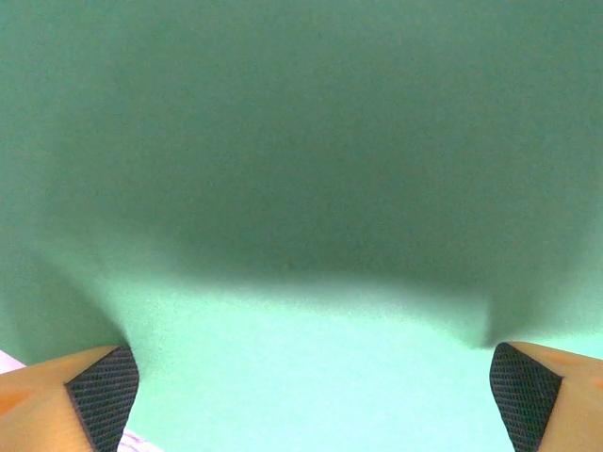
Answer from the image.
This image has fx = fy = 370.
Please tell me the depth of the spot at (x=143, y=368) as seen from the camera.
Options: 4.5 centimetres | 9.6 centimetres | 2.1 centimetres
9.6 centimetres
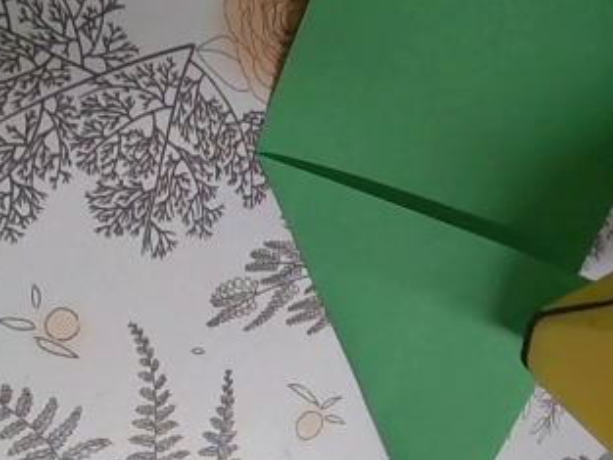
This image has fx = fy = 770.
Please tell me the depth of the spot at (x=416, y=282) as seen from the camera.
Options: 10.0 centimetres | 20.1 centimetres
20.1 centimetres
